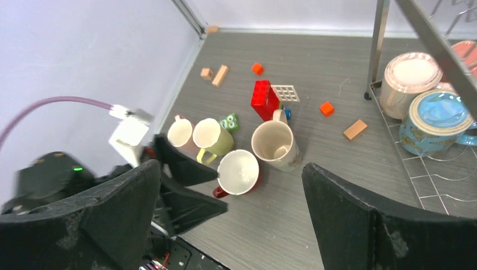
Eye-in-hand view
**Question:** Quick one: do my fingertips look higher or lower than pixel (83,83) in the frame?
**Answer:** lower

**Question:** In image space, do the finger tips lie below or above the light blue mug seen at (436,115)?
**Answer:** below

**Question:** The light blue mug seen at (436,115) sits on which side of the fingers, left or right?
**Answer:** right

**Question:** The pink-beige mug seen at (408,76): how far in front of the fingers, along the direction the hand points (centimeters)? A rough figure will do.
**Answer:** 27

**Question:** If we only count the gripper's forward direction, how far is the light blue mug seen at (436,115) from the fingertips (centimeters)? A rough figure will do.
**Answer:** 19

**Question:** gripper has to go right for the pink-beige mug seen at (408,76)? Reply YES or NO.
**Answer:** YES

